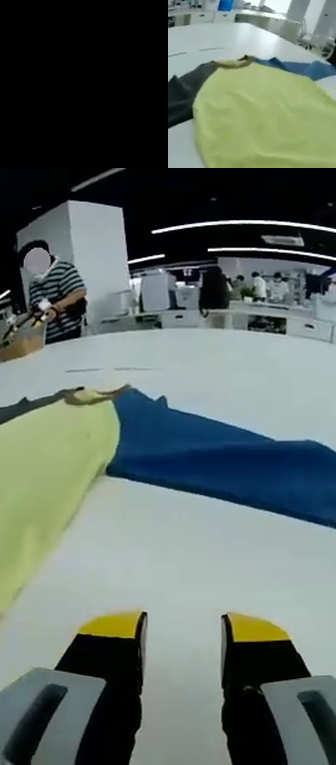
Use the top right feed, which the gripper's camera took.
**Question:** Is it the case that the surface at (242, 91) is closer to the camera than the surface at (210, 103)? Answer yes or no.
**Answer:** no

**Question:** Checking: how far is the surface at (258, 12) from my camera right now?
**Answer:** around 3272 millimeters

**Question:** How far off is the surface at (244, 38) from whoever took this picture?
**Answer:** around 714 millimeters

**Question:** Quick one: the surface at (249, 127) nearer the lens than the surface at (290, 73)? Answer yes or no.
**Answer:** yes

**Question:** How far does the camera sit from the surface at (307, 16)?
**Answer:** around 3604 millimeters

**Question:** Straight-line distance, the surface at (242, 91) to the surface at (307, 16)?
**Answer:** around 4110 millimeters

